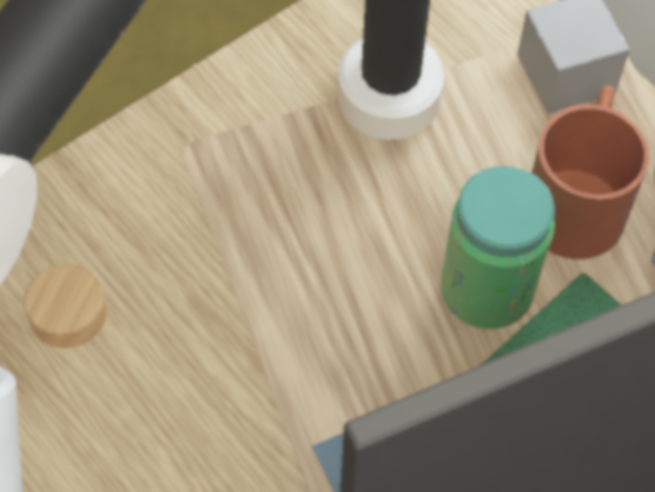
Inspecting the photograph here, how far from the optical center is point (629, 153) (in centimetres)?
98.2

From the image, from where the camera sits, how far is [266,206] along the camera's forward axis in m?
1.024

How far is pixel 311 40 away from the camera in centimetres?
109.3

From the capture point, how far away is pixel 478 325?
97.2cm

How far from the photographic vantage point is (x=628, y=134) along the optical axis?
972mm

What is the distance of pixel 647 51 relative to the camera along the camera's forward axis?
4.755 feet

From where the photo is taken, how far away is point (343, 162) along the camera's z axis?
3.417 ft
